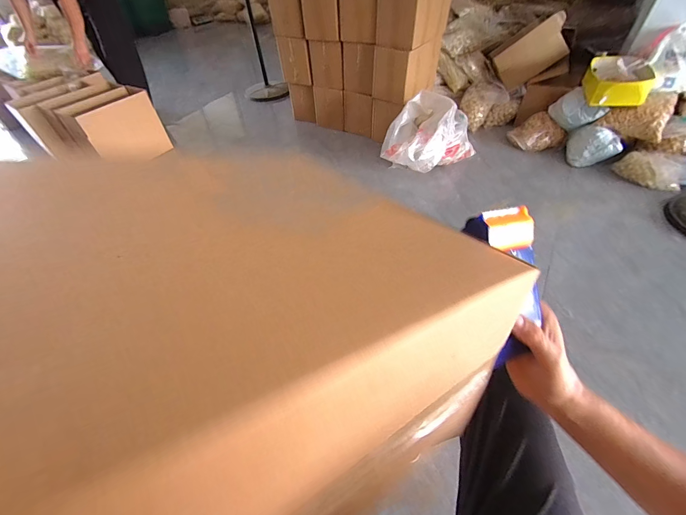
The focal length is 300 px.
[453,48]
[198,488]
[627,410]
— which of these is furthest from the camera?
[453,48]

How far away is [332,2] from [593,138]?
57.84 inches

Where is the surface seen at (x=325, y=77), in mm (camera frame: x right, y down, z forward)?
(-101, -1042, 1752)

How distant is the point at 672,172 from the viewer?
1.37 metres

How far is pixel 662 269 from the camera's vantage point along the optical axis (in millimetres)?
1137

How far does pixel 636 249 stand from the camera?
1.22 meters

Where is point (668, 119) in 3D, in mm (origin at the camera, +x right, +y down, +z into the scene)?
(1533, -653, 1428)

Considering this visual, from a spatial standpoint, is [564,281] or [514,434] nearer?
[514,434]

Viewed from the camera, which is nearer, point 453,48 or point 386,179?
point 386,179

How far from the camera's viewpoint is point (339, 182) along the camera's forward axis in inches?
58.99

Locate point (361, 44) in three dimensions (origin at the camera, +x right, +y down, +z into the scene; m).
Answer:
(0.096, -1.089, 1.551)

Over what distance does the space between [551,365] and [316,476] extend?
73.9 cm

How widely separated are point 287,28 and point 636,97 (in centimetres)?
173.7

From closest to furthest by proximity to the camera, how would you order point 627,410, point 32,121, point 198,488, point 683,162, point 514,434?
point 514,434 → point 198,488 → point 627,410 → point 683,162 → point 32,121

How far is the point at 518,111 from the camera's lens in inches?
70.87

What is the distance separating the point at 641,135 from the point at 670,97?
19.5 centimetres

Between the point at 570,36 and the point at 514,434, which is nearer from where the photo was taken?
the point at 514,434

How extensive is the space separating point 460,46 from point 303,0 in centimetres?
96.3

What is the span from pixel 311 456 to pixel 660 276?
138.2 centimetres

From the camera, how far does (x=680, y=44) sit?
1.34m

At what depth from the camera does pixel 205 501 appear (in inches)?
26.22

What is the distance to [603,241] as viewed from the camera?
1302mm

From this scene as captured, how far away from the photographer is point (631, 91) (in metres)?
1.38
